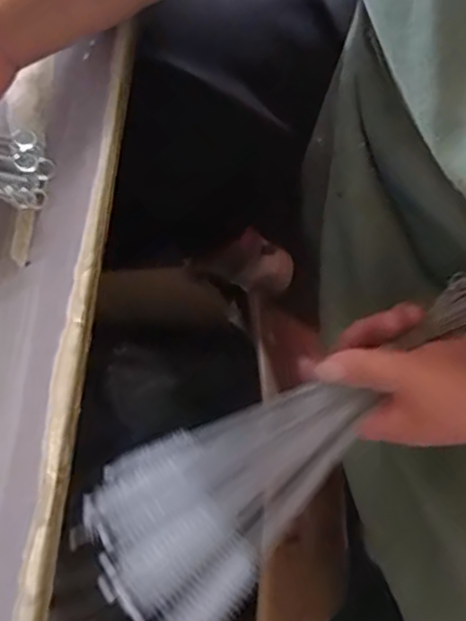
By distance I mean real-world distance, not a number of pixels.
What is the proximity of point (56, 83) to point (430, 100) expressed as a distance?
21.9 cm

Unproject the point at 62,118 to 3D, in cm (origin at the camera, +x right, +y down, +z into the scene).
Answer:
(-9.3, -10.7, 33.0)

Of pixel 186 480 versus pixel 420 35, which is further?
pixel 186 480

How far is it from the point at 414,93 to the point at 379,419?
0.205 metres

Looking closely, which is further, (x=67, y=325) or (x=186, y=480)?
(x=186, y=480)

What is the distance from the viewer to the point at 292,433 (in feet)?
1.225

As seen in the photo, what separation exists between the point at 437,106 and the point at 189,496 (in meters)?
0.259

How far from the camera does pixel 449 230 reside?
375mm

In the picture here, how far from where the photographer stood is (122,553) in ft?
1.178

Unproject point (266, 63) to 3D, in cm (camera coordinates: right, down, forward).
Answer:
(2.6, -19.4, 44.6)

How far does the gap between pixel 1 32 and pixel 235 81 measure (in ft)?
0.712

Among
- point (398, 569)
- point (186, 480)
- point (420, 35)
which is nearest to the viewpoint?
point (420, 35)

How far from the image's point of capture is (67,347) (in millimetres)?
302

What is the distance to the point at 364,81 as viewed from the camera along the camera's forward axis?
0.388 m

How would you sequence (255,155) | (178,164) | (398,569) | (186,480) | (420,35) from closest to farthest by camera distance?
(420,35) < (186,480) < (398,569) < (178,164) < (255,155)

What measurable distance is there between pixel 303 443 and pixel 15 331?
0.171 meters

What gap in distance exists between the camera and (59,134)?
32.8cm

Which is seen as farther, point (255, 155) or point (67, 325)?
point (255, 155)

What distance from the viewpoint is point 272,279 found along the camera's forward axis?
84.5 centimetres

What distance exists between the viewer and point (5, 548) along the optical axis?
28.7 cm

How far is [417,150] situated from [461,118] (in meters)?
0.172

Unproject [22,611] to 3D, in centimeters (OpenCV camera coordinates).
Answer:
(-8.1, 11.5, 28.2)

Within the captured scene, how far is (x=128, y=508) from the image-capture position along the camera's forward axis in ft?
1.234
